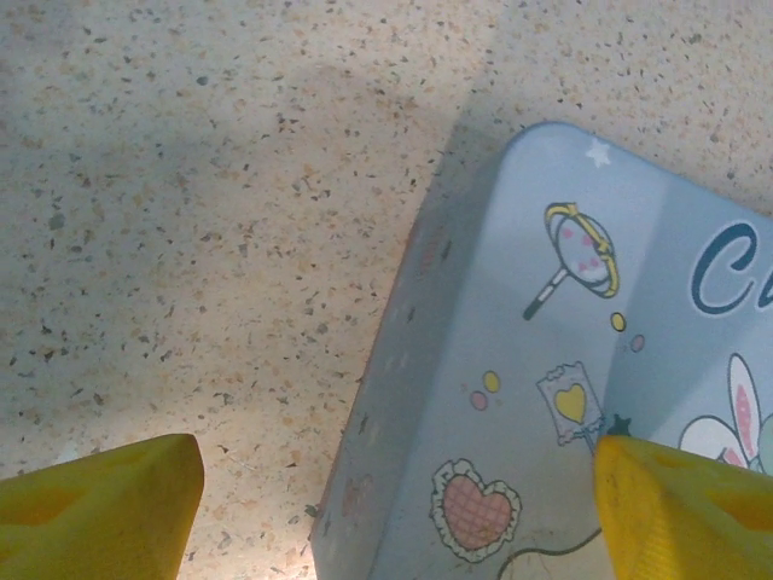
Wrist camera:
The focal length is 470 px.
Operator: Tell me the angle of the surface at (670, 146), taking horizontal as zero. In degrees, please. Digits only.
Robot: 0
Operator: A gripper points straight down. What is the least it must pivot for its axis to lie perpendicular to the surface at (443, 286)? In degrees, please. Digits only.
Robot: 88
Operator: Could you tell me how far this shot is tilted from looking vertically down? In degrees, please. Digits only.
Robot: 14
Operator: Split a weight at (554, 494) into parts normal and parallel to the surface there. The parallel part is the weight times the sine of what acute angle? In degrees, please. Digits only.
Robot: 2
